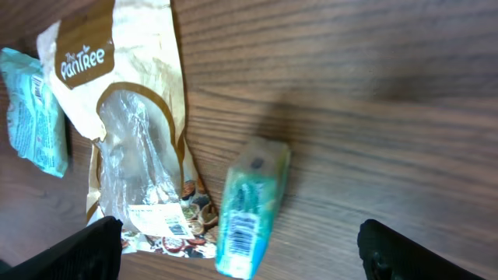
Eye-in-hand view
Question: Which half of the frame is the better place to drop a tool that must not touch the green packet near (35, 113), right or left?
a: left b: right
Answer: b: right

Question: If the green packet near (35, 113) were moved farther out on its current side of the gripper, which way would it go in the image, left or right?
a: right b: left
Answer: b: left

